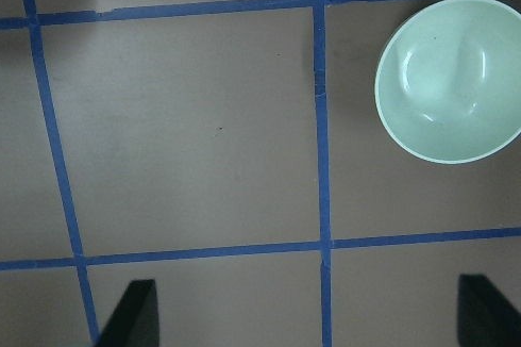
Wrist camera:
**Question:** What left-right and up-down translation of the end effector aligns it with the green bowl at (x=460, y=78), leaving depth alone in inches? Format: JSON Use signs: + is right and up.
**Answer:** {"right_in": 6.3, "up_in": 2.1}

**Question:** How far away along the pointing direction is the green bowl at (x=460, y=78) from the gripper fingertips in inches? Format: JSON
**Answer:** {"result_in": 11.4}

